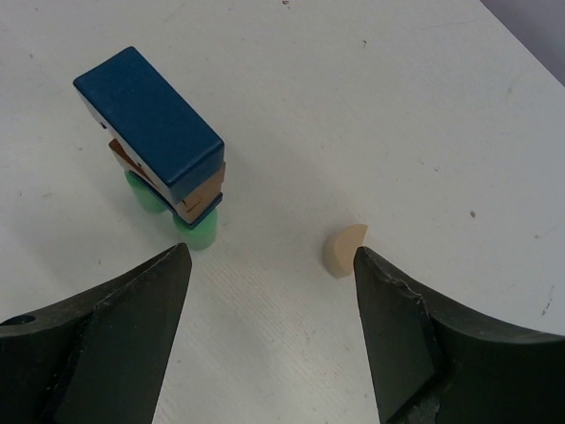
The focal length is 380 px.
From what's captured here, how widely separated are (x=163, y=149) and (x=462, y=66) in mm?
382

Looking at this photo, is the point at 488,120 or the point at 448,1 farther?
the point at 448,1

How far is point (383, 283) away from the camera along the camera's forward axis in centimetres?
10.7

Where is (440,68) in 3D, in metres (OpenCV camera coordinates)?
(0.171, -0.155, 0.402)

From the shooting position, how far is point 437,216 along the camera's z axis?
354 millimetres

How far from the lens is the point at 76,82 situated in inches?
5.91

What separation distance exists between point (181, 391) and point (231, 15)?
0.339 metres

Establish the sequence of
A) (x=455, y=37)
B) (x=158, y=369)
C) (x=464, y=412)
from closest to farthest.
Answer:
(x=464, y=412) → (x=158, y=369) → (x=455, y=37)

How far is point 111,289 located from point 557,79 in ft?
1.742

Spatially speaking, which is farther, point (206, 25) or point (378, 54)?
point (378, 54)

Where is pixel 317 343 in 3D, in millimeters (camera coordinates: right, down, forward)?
(29, 106, 302)

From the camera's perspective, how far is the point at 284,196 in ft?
1.081

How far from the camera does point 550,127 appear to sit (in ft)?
1.351

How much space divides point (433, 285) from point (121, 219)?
0.273 m

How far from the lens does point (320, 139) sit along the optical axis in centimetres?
35.1

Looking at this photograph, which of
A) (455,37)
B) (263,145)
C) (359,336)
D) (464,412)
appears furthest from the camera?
(455,37)

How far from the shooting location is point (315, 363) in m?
0.298

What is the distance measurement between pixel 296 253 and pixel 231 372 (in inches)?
4.21

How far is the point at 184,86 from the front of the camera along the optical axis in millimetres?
338

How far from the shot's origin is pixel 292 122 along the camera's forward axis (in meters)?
0.350

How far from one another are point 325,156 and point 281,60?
0.347 feet

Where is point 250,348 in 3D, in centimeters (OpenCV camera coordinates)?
(-2.5, 10.7, 29.2)

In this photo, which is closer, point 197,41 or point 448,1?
point 197,41
